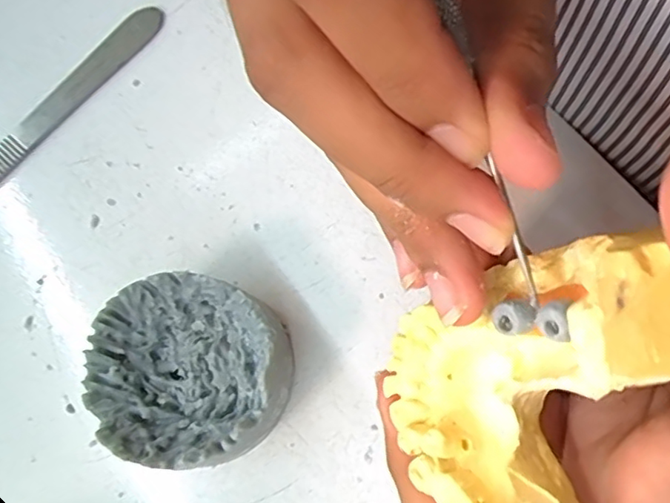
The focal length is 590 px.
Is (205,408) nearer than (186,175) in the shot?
Yes

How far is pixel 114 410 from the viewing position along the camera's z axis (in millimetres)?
159

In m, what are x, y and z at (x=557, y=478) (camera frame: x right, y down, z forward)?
(0.044, 0.045, 0.116)

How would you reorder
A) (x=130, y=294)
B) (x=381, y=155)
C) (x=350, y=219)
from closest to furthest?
(x=381, y=155) → (x=130, y=294) → (x=350, y=219)

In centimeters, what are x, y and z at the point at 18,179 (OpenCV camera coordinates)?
(-11.0, -2.5, 20.6)

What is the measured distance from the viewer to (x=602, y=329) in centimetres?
8.9

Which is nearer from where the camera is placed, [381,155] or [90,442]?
[381,155]

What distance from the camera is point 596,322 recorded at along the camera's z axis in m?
0.09

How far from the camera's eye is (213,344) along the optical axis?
0.567 feet

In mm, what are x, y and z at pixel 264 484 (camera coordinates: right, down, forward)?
(-20, 66, 168)

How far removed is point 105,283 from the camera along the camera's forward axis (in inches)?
7.60

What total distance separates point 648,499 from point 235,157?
6.00 inches

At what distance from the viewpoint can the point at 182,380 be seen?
169 millimetres

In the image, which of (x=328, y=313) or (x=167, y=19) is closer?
(x=328, y=313)

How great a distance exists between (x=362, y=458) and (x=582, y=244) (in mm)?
92

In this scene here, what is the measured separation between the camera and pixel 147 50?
8.57 inches

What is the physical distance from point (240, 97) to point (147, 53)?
41mm

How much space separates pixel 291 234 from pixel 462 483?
0.315ft

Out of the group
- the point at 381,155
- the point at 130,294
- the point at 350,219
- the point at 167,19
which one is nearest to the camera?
the point at 381,155

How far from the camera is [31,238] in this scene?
200 millimetres

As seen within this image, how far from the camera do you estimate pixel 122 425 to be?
0.514 feet

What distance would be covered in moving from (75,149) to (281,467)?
130 mm

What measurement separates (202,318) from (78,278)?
51 mm
